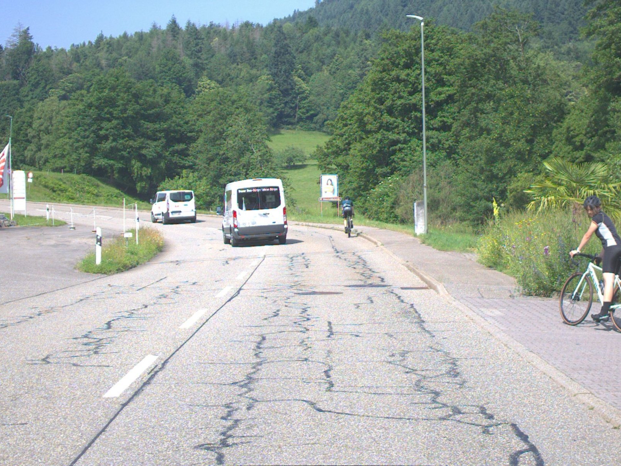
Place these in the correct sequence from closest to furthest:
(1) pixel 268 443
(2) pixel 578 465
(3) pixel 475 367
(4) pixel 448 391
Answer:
(2) pixel 578 465
(1) pixel 268 443
(4) pixel 448 391
(3) pixel 475 367

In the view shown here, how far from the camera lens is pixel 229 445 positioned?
8.48m

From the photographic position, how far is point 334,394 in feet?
35.0

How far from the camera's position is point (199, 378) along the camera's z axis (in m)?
11.5

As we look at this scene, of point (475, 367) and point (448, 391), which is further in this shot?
point (475, 367)

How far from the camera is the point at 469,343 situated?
14274 millimetres

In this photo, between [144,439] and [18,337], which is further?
[18,337]

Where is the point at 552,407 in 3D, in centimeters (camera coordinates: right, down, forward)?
(181, 130, 996)

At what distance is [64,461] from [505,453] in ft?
8.76

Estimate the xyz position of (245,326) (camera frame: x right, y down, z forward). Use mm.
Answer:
(-782, 1116, 15976)

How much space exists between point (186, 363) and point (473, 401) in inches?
128

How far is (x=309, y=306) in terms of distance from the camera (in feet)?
61.9

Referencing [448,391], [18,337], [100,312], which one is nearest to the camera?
[448,391]

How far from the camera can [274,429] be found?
908 centimetres

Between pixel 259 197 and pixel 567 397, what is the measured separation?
37232mm

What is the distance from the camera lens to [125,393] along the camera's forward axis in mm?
10665

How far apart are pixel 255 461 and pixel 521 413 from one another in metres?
2.59

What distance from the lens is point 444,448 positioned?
8.39 meters

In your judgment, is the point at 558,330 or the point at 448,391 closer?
the point at 448,391

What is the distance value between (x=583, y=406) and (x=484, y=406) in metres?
0.76

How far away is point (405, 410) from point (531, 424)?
103cm

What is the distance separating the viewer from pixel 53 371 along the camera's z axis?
40.2ft

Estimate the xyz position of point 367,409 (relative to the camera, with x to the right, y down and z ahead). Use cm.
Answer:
(42, 130, 985)
